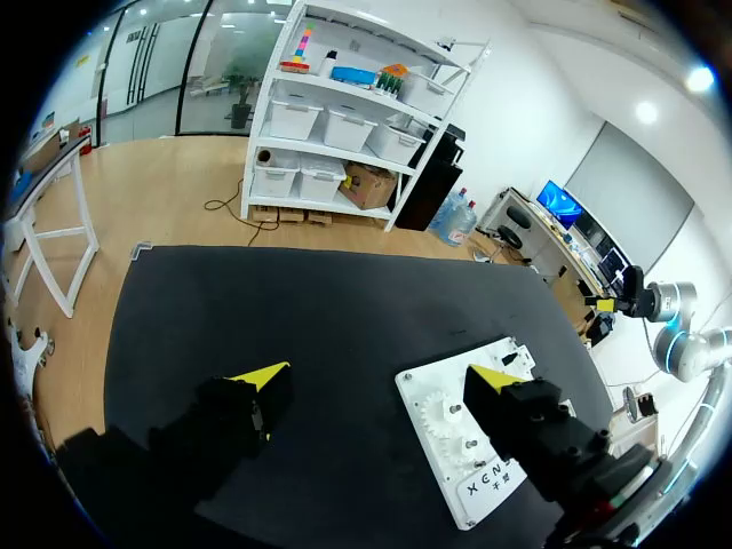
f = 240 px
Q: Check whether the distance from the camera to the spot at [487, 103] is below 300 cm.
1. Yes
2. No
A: 1
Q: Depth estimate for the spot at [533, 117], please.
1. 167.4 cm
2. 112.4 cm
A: 1
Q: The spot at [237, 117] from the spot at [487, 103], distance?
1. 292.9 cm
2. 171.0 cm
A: 1
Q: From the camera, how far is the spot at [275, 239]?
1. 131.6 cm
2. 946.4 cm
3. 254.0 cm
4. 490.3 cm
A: 1
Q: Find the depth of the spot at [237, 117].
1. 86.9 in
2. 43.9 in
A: 1
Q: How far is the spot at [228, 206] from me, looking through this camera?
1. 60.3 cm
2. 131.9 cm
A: 2
